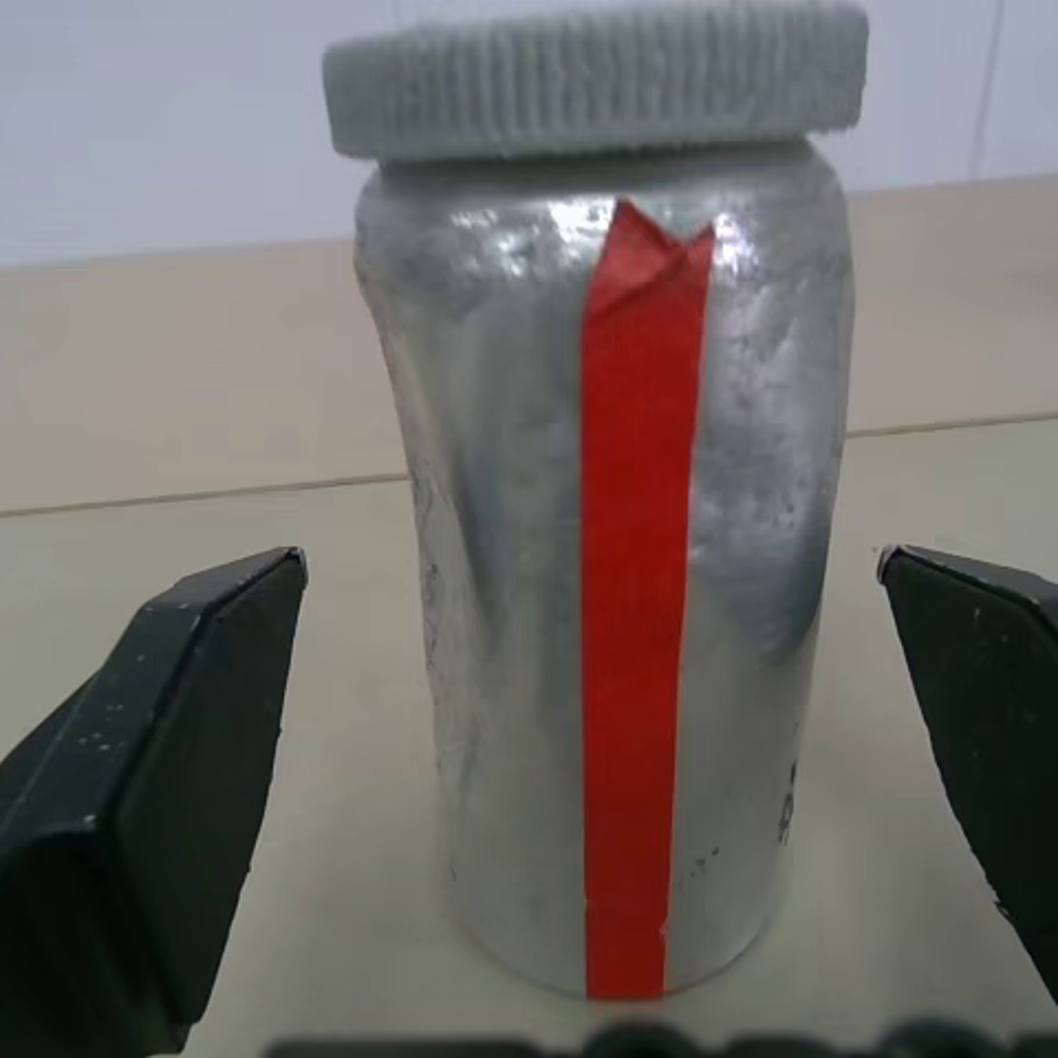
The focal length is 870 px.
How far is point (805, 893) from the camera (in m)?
0.12
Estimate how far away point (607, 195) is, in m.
0.07
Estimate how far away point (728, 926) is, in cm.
11.0
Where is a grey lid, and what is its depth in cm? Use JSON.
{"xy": [666, 76], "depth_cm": 6.7}
